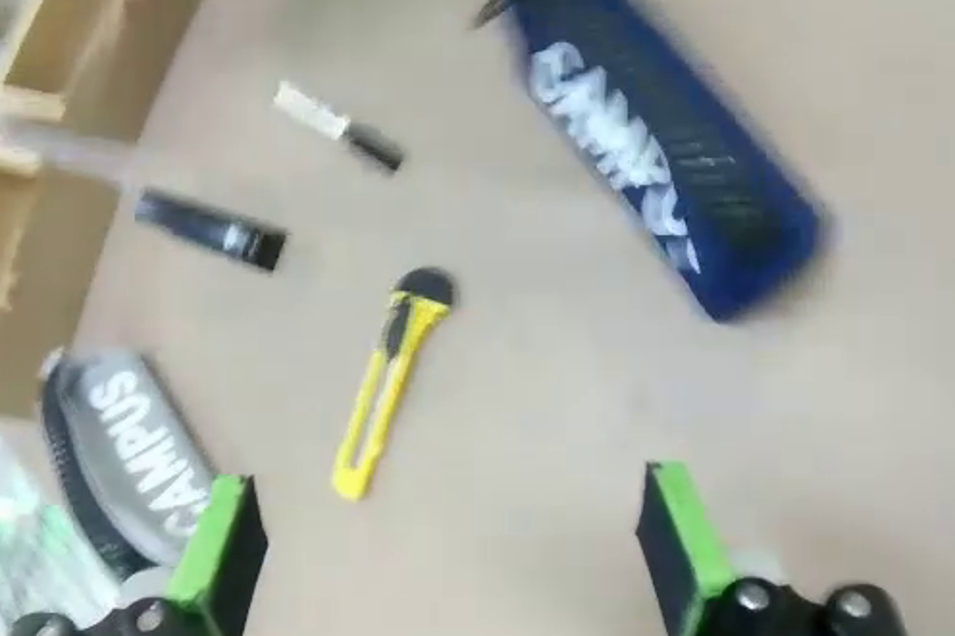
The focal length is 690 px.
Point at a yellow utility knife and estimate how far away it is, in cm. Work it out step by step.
Location: (384, 384)
Opposite edges: (335, 489), (436, 268)
Size in the image = √((436 - 335)² + (489 - 268)²) = 243 px
Physical size ≈ 14.7 cm
Distance from the camera = focal length · physical size / size in the image = 690 · 14.7 / 243 = 41.7 cm
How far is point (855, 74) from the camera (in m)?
0.316
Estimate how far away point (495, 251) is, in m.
0.401
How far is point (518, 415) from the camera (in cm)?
37.1
